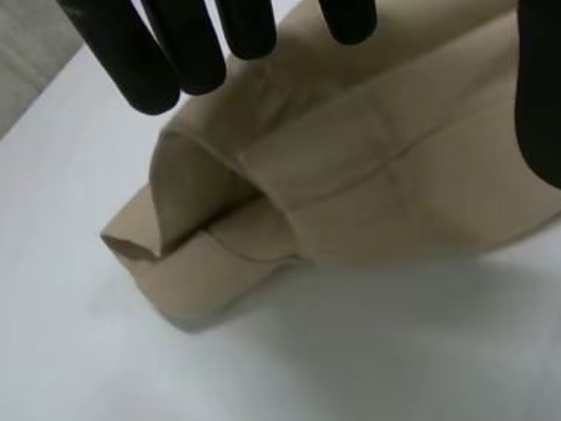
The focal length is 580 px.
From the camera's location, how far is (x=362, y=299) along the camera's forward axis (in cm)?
21.4

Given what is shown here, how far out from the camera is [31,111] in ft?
1.844

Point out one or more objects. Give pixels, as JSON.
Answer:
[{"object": "leg hem", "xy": [216, 245]}]

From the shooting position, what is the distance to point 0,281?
378 millimetres

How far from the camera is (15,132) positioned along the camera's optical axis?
21.77 inches

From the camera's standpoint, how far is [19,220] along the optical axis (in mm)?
422

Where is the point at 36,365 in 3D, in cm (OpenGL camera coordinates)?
(-11.7, -7.4, -29.4)

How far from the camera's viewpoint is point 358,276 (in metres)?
0.221

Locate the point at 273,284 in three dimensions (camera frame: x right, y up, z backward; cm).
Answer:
(-0.2, -3.0, -24.1)

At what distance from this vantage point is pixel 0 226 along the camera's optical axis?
0.434m

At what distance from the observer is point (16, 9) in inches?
22.02
